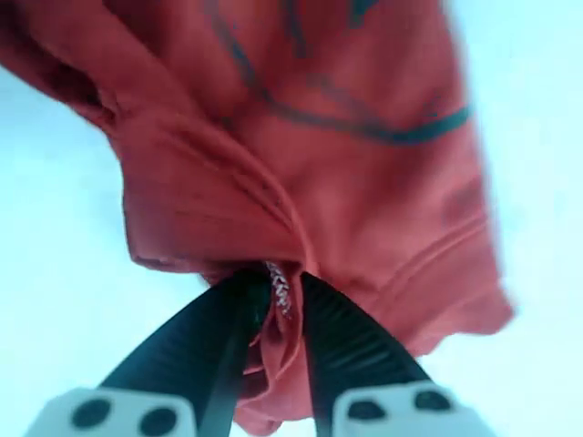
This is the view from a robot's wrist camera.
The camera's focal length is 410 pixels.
How far is the surface at <60, 335> from where the picture was taken?
around 0.198 meters
From this vantage point, how far off is the surface at <362, 369>?
around 0.088 meters
Where along the depth axis is the surface at <299, 68>, counting from the camera?
around 0.124 meters
Measured from the camera, is the surface at <366, 280> farther than the surface at <253, 131>?
yes
The surface at <247, 87> — depth?
around 0.128 meters
What's the range from the camera to the surface at <511, 274>?
around 0.161 meters
